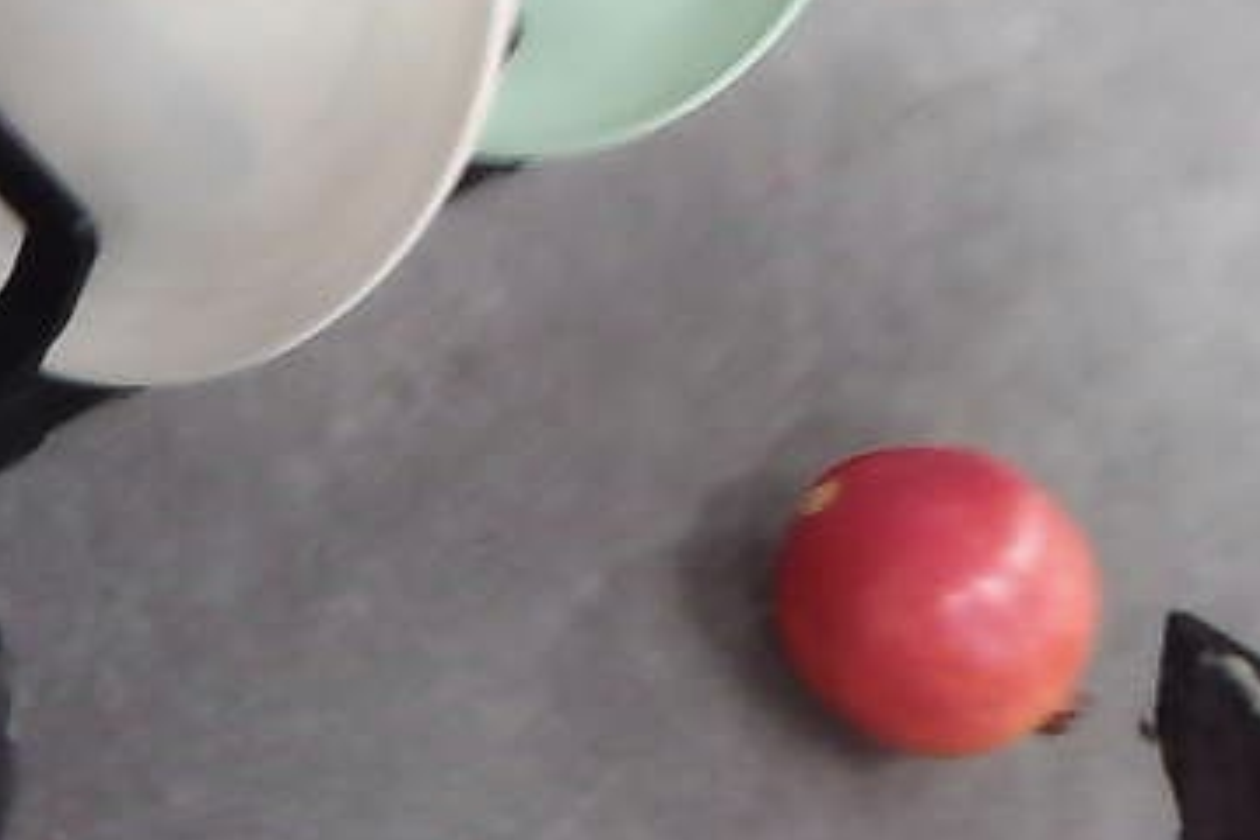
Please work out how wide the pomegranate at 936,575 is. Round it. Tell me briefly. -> 8 centimetres wide.
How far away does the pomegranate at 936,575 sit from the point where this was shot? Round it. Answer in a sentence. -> That's 40 centimetres.
